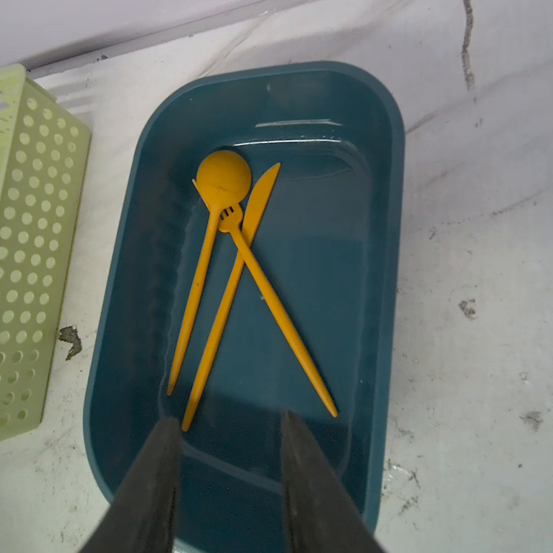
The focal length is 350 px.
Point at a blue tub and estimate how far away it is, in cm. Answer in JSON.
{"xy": [398, 148], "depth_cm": 16.5}
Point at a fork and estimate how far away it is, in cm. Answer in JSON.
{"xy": [291, 334], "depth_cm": 22.3}
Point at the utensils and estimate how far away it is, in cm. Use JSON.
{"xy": [235, 267], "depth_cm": 25.1}
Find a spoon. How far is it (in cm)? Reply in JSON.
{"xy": [223, 178], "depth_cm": 25.7}
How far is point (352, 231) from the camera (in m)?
0.23
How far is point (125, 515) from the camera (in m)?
0.06
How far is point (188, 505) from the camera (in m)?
0.19
